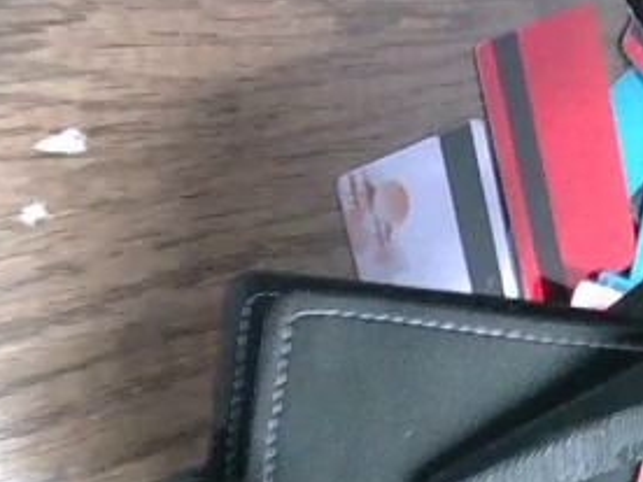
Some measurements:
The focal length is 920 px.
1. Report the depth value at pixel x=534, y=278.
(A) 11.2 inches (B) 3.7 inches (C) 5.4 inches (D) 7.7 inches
(A) 11.2 inches
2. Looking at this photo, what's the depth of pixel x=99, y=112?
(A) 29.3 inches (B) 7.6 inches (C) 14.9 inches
(B) 7.6 inches
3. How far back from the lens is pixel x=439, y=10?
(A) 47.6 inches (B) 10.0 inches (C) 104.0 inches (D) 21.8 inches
(B) 10.0 inches
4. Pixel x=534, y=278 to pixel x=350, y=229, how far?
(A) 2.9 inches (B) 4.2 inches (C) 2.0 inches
(A) 2.9 inches
